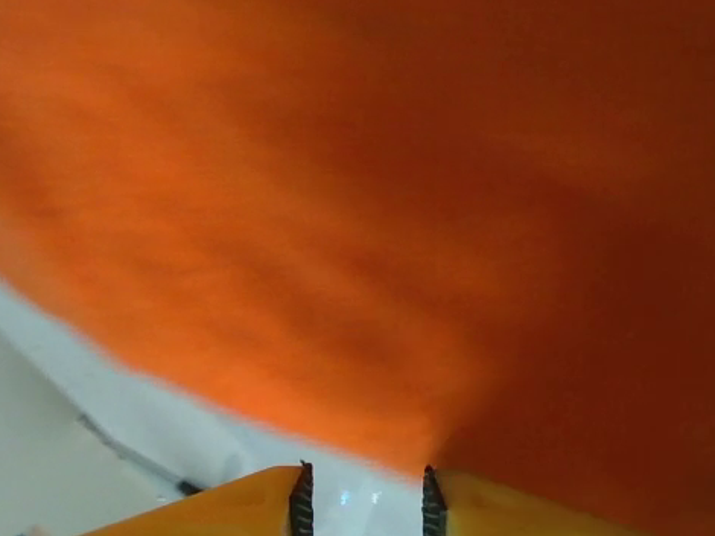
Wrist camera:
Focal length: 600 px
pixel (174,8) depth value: 8 centimetres
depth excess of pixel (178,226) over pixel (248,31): 4 centimetres
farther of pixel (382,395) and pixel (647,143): pixel (382,395)
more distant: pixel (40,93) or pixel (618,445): pixel (40,93)
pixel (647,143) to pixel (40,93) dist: 11 centimetres
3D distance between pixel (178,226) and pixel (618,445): 9 centimetres
